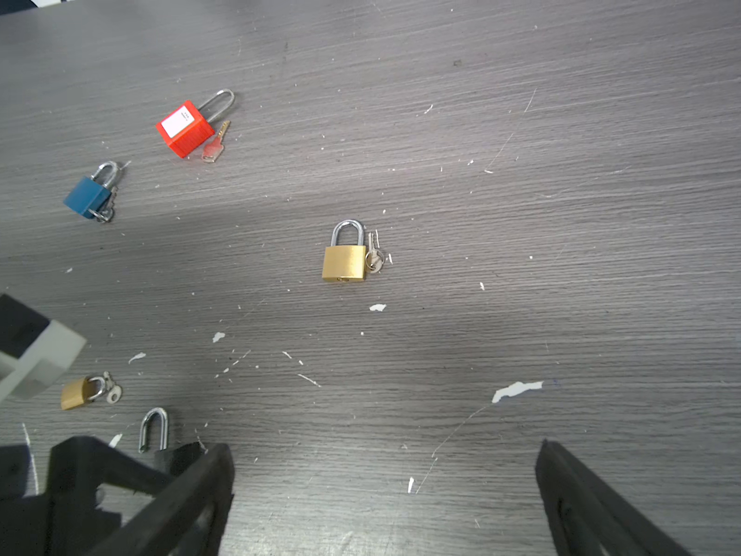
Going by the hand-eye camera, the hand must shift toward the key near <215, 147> up.
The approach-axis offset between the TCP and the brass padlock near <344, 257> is 174 millimeters.
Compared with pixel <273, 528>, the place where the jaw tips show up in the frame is higher.
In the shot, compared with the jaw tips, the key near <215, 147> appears higher.
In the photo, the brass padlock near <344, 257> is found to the left of the gripper.
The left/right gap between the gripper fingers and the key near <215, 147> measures 181 millimeters to the left.
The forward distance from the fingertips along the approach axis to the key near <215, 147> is 298 millimeters.
